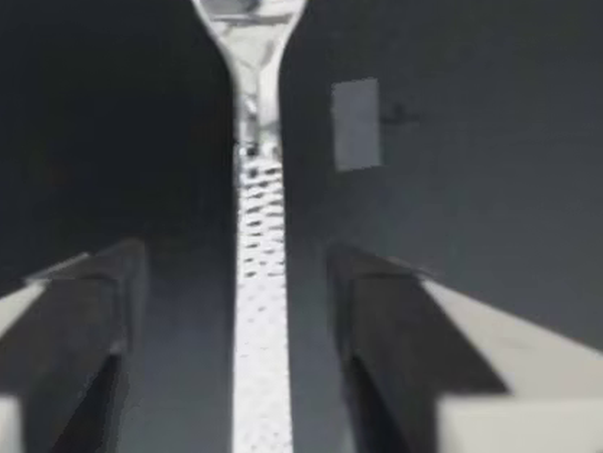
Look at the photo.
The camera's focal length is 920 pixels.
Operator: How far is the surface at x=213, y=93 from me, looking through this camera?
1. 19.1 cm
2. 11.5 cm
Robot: 1. 19.1 cm
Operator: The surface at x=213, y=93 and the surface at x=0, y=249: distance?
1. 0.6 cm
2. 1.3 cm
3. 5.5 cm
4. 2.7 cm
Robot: 3. 5.5 cm
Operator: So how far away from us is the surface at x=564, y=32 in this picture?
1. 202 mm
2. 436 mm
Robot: 1. 202 mm
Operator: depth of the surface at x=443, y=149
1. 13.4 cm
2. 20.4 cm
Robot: 2. 20.4 cm
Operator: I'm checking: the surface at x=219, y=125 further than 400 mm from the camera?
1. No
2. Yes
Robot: 1. No
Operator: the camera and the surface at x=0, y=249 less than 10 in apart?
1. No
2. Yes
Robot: 2. Yes
